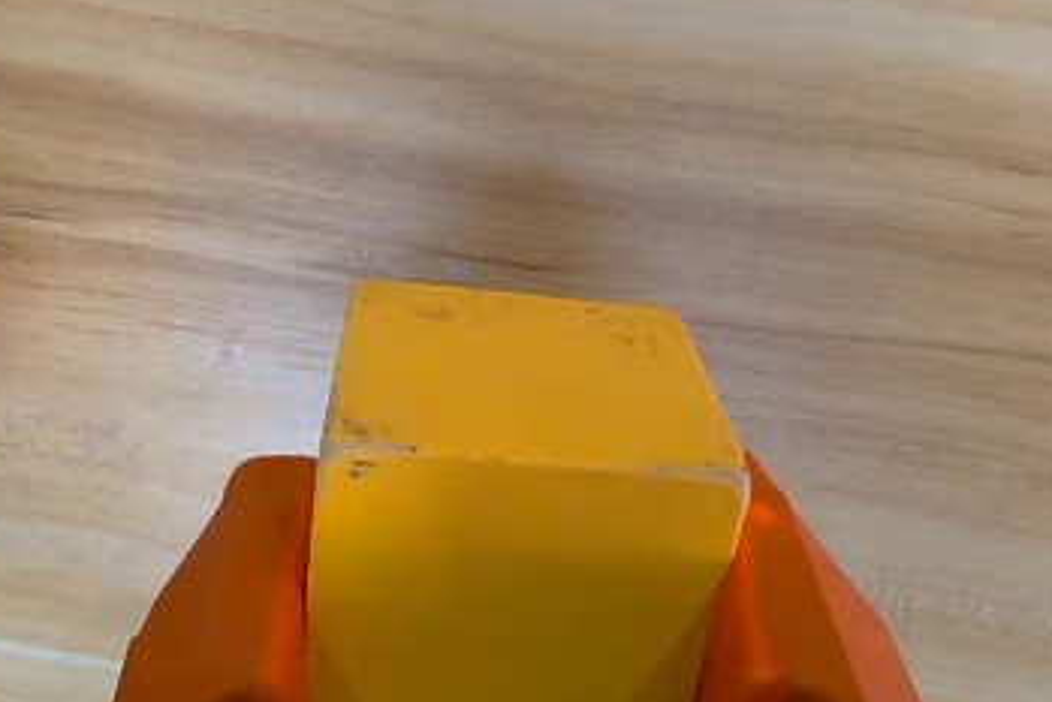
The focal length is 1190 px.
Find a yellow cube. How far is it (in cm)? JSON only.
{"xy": [532, 501], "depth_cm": 11.8}
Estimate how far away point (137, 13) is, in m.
0.233
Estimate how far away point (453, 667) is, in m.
0.127
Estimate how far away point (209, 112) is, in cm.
23.6
